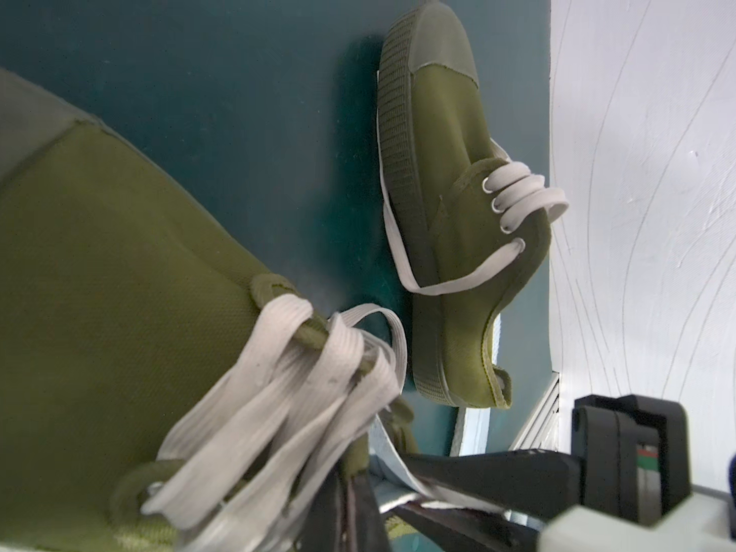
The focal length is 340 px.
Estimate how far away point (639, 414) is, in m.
0.109
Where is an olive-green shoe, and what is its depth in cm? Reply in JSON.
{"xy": [469, 209], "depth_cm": 19.6}
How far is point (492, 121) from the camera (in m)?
0.339
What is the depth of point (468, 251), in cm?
20.2
